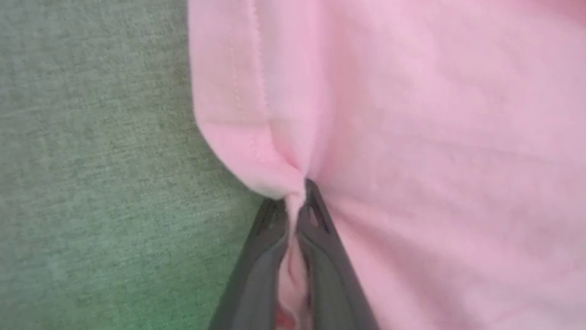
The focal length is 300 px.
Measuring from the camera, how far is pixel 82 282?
0.078 meters

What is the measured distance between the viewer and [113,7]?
0.252 feet

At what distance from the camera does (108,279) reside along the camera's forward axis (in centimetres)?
7.9

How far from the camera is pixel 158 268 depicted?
8.1cm

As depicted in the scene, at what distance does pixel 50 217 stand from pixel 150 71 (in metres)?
0.047

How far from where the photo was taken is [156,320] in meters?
0.082

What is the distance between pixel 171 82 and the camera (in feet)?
0.261

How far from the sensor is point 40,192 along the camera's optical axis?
0.247ft

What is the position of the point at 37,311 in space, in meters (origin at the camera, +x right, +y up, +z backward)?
(-0.070, -0.040, -0.077)

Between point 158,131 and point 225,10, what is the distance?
0.039m

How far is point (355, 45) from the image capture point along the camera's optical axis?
9.6 cm

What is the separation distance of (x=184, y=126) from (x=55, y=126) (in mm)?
33

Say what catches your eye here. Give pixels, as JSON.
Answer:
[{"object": "hem", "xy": [252, 49]}]

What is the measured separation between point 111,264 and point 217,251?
0.029m

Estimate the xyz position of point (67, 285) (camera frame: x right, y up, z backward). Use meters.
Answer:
(-0.061, -0.033, -0.078)
